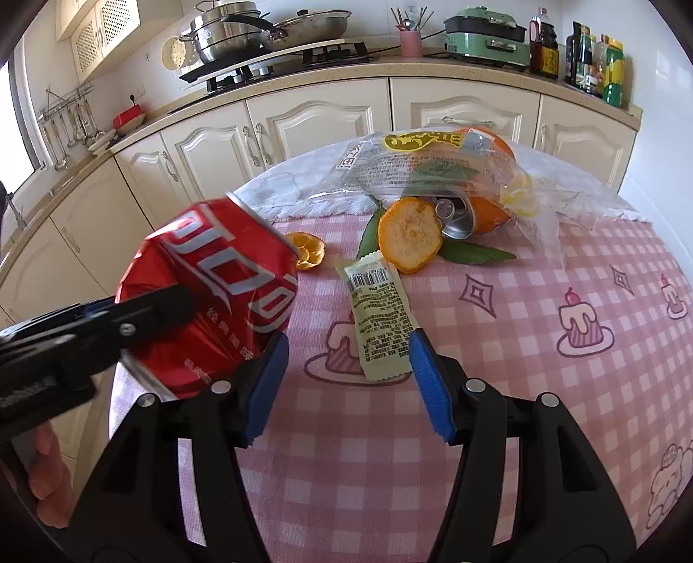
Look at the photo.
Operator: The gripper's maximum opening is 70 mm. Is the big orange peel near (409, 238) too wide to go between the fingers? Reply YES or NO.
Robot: NO
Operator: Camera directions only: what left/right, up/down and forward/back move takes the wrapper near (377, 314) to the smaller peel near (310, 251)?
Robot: 44 mm left, then 37 mm up, then 47 mm forward
